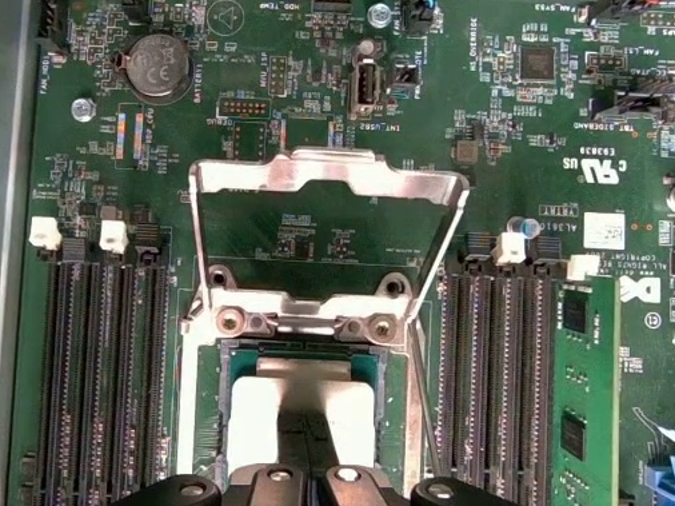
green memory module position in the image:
(587, 394)
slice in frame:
no
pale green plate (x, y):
not in this picture
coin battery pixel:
(162, 67)
